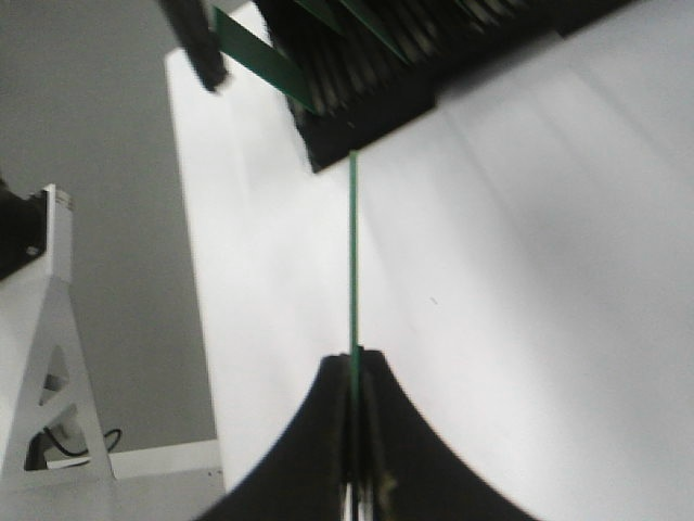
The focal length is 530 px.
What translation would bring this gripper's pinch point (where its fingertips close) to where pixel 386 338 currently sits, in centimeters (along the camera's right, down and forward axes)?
(2.0, 1.6, 17.0)

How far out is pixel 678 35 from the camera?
0.299 meters

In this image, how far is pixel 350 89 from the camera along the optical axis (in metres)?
0.348

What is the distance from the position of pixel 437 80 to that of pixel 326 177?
95mm

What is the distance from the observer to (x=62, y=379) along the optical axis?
49.0cm

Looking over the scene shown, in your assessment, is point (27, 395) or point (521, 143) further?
point (27, 395)

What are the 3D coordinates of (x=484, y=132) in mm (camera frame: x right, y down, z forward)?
(85, -70, 324)

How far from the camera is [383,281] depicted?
30.4cm

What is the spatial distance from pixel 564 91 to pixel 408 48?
0.326 ft

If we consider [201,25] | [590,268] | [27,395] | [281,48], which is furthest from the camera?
[27,395]

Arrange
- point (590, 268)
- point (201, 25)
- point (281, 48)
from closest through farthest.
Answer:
point (201, 25) → point (590, 268) → point (281, 48)

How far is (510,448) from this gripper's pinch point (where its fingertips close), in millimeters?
150

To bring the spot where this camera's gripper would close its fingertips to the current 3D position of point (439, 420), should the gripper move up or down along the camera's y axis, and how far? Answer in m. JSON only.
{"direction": "down", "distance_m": 0.050}

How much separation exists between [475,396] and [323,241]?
0.135 meters

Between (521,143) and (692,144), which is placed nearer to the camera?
(692,144)

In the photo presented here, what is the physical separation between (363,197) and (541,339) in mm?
141

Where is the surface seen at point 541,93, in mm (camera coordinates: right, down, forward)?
(118, -92, 320)

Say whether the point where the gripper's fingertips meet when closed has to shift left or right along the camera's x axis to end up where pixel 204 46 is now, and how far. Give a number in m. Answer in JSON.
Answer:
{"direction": "left", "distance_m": 0.043}

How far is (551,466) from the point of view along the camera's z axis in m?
0.226

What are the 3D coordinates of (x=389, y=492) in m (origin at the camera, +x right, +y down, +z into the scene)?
(0.006, 0.030, 0.066)

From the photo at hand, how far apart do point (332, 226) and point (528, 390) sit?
0.154 metres

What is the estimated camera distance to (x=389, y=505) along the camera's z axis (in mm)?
64

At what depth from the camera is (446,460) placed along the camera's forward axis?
0.074 metres

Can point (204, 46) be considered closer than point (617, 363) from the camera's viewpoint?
Yes

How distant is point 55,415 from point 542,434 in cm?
43.1

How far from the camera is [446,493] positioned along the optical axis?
2.58 inches

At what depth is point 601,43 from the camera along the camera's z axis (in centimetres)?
31.8
